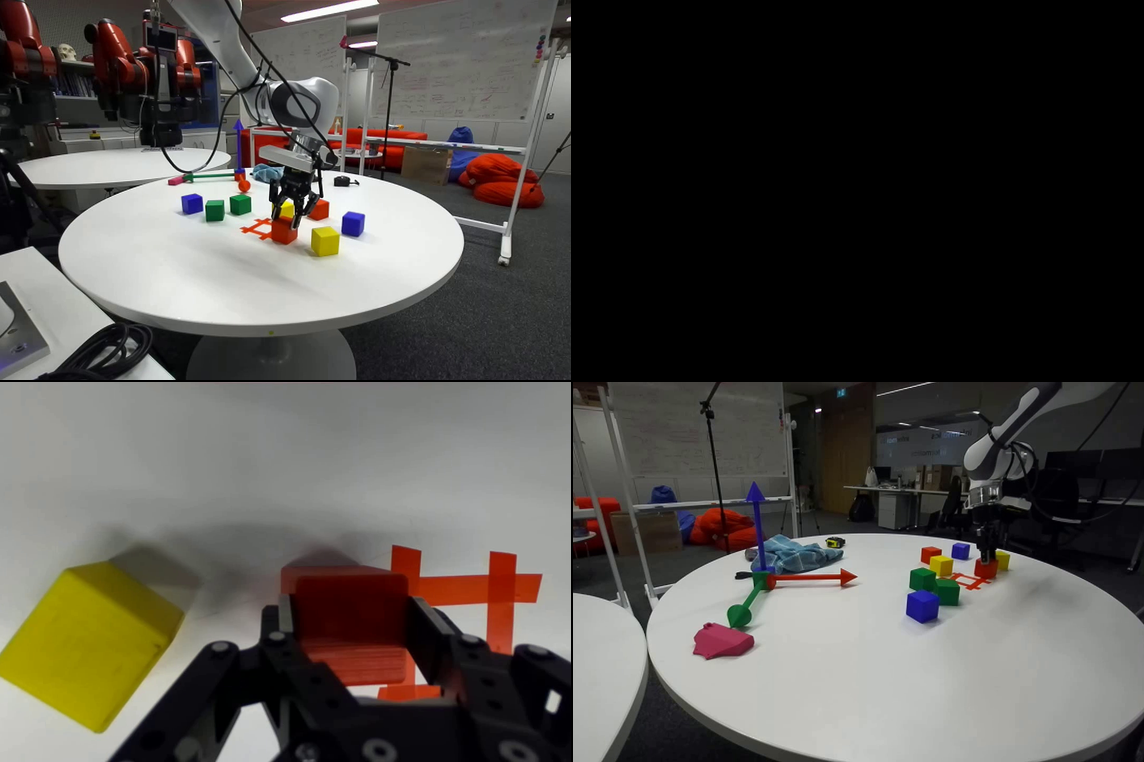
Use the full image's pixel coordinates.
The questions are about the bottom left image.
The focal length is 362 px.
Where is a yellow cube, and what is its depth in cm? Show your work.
Pixel: (87, 645)
Edge pixels: (45, 702), (136, 580)
Span in pixels = sqrt((136 - 45)**2 + (702 - 580)**2) = 152 px
Real span ~ 6.3 cm
Distance from the camera = focal length * real span / span in pixels = 362 * 6.3 / 152 = 15.0 cm
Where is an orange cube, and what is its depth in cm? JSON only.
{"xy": [362, 667], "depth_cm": 15.9}
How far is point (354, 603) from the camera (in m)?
0.157
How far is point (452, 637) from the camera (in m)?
0.124
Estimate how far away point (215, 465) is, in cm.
19.0
